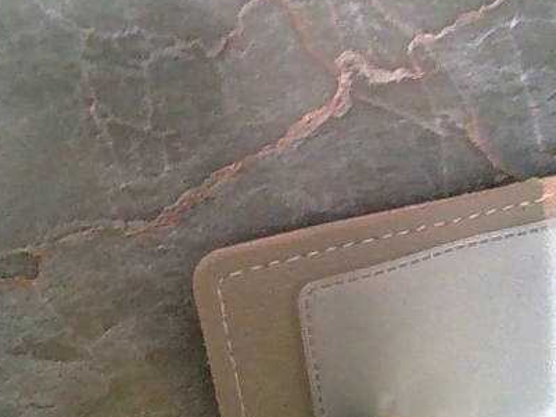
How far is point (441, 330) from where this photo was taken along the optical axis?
9.0cm

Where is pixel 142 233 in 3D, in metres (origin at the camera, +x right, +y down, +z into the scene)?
(-0.021, 0.004, 0.082)

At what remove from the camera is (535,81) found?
9.4 cm

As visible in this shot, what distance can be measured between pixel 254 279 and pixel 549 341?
0.055 meters

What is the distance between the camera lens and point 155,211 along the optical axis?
82 mm

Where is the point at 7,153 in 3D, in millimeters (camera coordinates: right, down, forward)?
(-37, -8, 75)

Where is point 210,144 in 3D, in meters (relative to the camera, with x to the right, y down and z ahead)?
(-0.010, -0.009, 0.082)

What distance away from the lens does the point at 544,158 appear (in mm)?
98

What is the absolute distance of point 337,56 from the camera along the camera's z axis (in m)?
0.084

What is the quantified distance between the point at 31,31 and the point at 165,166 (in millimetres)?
25

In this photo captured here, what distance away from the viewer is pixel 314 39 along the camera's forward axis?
83 millimetres

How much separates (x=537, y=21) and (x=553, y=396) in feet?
0.219

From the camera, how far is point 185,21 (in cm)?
7.8

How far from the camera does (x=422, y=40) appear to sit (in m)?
0.087

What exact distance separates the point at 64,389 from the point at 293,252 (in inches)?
1.67

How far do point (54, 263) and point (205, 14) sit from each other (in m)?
0.042

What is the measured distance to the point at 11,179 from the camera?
0.249 feet
